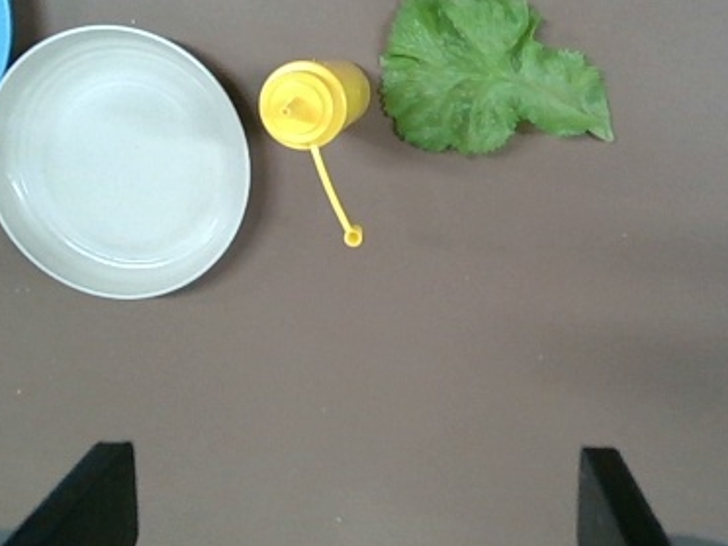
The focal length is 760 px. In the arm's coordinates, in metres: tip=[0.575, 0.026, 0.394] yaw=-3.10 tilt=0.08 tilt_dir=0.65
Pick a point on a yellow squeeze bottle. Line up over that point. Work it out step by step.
Yellow squeeze bottle: at (312, 98)
Where the gripper would land: (429, 183)
Gap right in the image ≈ -0.054 m
Gap up in the image ≈ 0.068 m
Image right, in the arm's axes = (cos(yaw), sin(yaw)) = (cos(-3.10), sin(-3.10)) = (-0.999, -0.042)
Image up, in the arm's axes = (-sin(yaw), cos(yaw)) = (0.042, -0.999)
Move = gap right × image right + gap up × image up = -0.054 × (-0.999, -0.042) + 0.068 × (0.042, -0.999) = (0.057, -0.066) m
Target = tip + move = (0.575, 0.026) + (0.057, -0.066) = (0.632, -0.040) m
Distance to move = √(0.057² + (-0.066)²) = 0.087 m
Lined up to begin with (within 0.02 m)? 0.087 ≥ 0.02, so no
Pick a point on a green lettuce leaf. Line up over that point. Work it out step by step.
Green lettuce leaf: at (468, 69)
Where the gripper would land: (429, 183)
Gap right in the image ≈ 0.028 m
Gap up in the image ≈ 0.081 m
Image right, in the arm's axes = (cos(yaw), sin(yaw)) = (cos(-3.10), sin(-3.10)) = (-0.999, -0.042)
Image up, in the arm's axes = (-sin(yaw), cos(yaw)) = (0.042, -0.999)
Move = gap right × image right + gap up × image up = 0.028 × (-0.999, -0.042) + 0.081 × (0.042, -0.999) = (-0.025, -0.082) m
Target = tip + move = (0.575, 0.026) + (-0.025, -0.082) = (0.550, -0.056) m
Distance to move = √((-0.025)² + (-0.082)²) = 0.086 m
Lined up to begin with (within 0.02 m)? 0.086 ≥ 0.02, so no
